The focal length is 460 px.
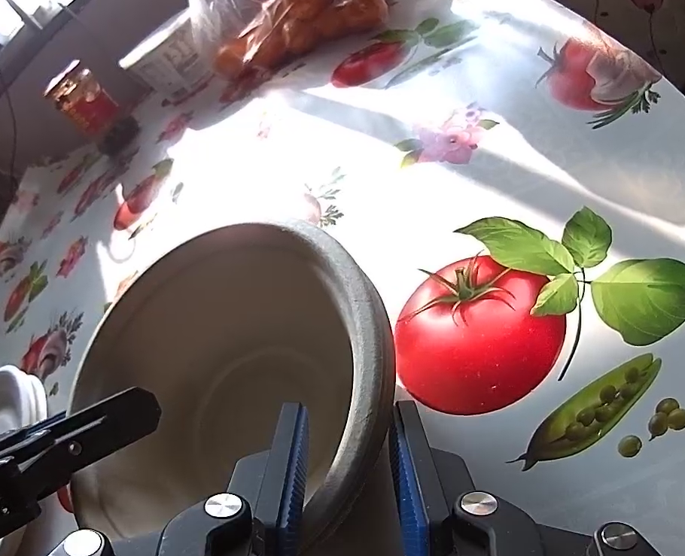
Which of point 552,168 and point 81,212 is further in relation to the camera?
point 81,212

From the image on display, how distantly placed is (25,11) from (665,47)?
95.4 cm

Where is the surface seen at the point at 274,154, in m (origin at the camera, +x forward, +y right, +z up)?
(0.321, -0.049, 0.089)

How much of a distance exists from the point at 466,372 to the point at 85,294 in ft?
1.106

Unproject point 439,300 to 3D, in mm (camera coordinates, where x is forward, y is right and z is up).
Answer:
(185, 40, -9)

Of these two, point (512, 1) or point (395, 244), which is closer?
point (395, 244)

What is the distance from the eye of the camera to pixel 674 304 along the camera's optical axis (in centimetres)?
13.3

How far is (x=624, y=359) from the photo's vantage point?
0.437 feet

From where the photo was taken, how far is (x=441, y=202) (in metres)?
0.216

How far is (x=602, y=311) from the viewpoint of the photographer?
0.482 feet

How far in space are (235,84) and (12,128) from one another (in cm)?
58.9

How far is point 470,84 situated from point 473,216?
0.110m

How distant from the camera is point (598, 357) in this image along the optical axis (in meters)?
0.139

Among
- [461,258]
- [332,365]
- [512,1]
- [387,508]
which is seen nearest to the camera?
[387,508]

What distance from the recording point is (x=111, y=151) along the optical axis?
21.93 inches

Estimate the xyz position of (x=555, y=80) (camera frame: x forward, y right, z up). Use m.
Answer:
(0.224, 0.119, 0.112)

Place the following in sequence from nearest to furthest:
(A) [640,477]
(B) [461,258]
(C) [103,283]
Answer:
(A) [640,477] → (B) [461,258] → (C) [103,283]

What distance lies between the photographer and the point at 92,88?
50.0cm

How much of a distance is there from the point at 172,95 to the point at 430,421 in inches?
20.94

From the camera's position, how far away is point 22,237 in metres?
0.608

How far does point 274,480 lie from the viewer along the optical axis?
85 millimetres

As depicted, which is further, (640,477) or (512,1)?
(512,1)

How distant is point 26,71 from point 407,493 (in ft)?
3.008
